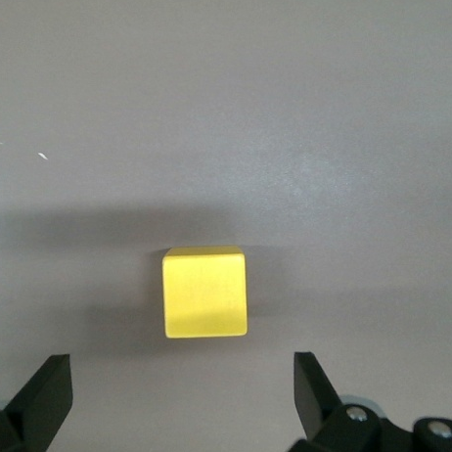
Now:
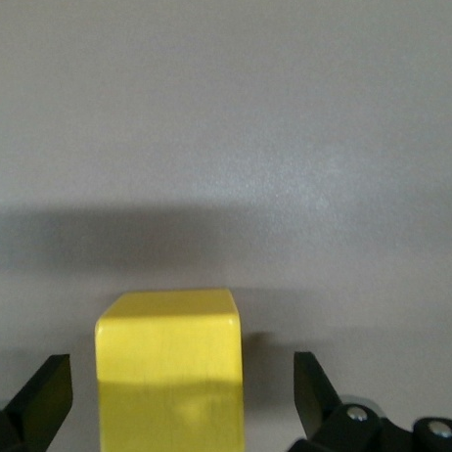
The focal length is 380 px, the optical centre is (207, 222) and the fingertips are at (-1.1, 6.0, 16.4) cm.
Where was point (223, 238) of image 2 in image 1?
[233, 213]
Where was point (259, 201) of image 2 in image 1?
[257, 189]
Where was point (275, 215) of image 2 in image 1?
[267, 199]
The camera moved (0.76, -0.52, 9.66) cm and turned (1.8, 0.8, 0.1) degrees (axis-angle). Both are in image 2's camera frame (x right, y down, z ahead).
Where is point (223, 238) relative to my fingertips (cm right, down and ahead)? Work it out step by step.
In image 1: (233, 213)
Lens distortion: small
Corrected for the turn = (233, 213) rotated by (-1.8, -0.8, -0.1) degrees = (228, 225)
Shift in y = 225 - 238 = -13 px
Pixels from centre = 225 - 222 = 3 px
Depth = (focal length × move down - pixels from centre × move ahead) / shift = (380 × (-0.52) - 3 × 9.66) / (-13) = (-197.6 - 28.98) / (-13) = -226.58 / (-13) = 17.4 cm
Right of the camera = (x - centre x) × depth / focal length = (223 - 207) × 17.4 / 380 = 0.7 cm
Down from the camera = (y - centre y) × depth / focal length = (238 - 222) × 17.4 / 380 = 0.7 cm
From the fingertips = (right, down, depth) - fingertips = (0.7, 0.7, 17.4) - (-1.1, 6.0, 16.4) = (1.8, -5.3, 1.0) cm
Between the fingers? no
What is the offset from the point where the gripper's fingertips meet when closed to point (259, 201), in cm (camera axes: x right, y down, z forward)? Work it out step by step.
In image 1: (257, 189)
Lens distortion: small
Corrected for the turn = (257, 189) rotated by (-1.8, -0.8, -0.1) degrees = (251, 201)
Shift in x = 251 - 259 = -8 px, too small to triangulate
Depth by eye ≈ 17.3 cm
Right of the camera = (x - centre x) × depth / focal length = (259 - 207) × 17.3 / 380 = 2.4 cm
Down from the camera = (y - centre y) × depth / focal length = (201 - 222) × 17.3 / 380 = -1.0 cm
From the fingertips = (right, down, depth) - fingertips = (2.4, -1.0, 17.3) - (-1.1, 6.0, 16.4) = (3.5, -7.0, 0.9) cm
Between the fingers? no
